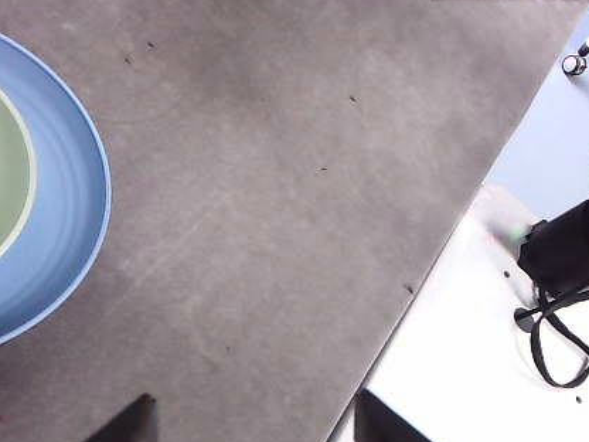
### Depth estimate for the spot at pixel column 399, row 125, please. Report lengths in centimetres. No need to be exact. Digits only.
54

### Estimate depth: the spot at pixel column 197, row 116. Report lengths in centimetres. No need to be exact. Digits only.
44

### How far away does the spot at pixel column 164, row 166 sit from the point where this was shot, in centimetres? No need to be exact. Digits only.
41

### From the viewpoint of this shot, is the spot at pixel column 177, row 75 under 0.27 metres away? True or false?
false

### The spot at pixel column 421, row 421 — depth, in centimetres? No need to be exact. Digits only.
42

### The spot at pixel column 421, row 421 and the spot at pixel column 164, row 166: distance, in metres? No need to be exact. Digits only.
0.23

